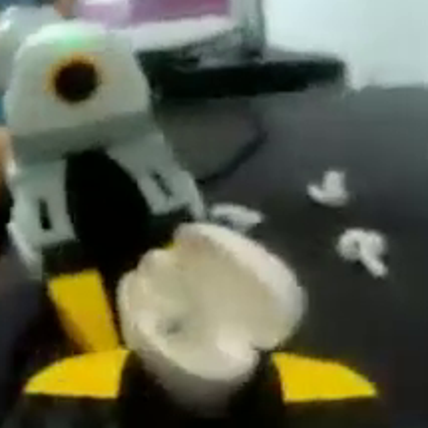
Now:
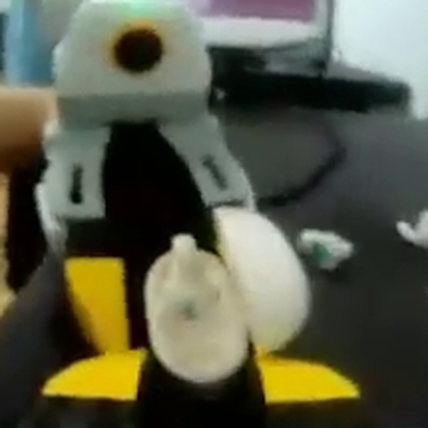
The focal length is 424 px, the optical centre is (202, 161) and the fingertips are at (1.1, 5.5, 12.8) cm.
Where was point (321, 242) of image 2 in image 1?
[229, 215]
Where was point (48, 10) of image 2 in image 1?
out of view
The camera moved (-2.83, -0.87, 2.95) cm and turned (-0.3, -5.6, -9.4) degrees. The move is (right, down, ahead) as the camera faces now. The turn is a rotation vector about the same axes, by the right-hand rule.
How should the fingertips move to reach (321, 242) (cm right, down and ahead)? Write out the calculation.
Same point in image 1: (229, 215)
Lens distortion: too large to triangulate
Depth by eye ≈ 21.4 cm
Right of the camera ≈ 6.3 cm
Down from the camera ≈ 4.2 cm
Offset = (right, down, depth) - fingertips = (6.3, 4.2, 21.4) - (1.1, 5.5, 12.8) = (5.2, -1.3, 8.6) cm
If I closed now, would that point be between the fingertips? no
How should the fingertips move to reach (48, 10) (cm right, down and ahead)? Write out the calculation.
Same point in image 1: out of view, so can't triangulate
Depth by eye ≈ 19.4 cm
Right of the camera ≈ -7.7 cm
Down from the camera ≈ -7.6 cm
Offset = (right, down, depth) - fingertips = (-7.7, -7.6, 19.4) - (1.1, 5.5, 12.8) = (-8.8, -13.1, 6.6) cm
If I closed now, would that point be between the fingertips? no
